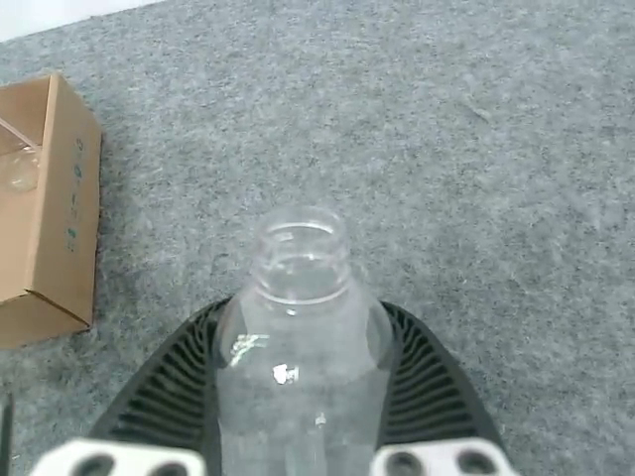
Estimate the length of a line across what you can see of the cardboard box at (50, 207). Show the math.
Real span: about 15.6 cm
Edges: (50, 75), (50, 336)
Span in pixels = 336 - 75 = 261 px
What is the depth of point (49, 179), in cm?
23.2
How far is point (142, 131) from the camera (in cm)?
31.6
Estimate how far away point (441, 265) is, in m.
0.236
